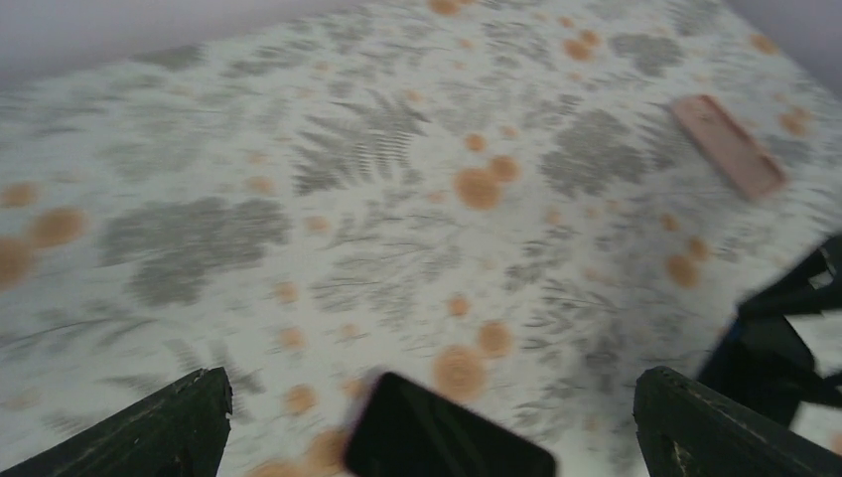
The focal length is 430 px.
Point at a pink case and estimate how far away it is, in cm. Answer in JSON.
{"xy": [750, 166], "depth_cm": 52.5}
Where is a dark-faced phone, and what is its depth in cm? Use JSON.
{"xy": [419, 436], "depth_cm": 29.1}
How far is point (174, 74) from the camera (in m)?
0.386
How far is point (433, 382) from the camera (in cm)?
31.8
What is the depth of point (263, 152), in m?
0.371
